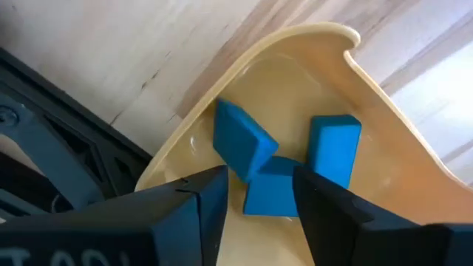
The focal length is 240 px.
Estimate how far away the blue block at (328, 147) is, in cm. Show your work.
Physical size ~ 2.6 cm
Opposite edges: (309, 143), (356, 153)
Apparent size = sqrt((356 - 309)**2 + (153 - 143)**2) = 48 px
Distance = focal length * physical size / apparent size = 240 * 2.6 / 48 = 13.0 cm
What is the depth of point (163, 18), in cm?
11.5
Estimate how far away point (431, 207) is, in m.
0.136
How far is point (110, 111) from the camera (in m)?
0.133
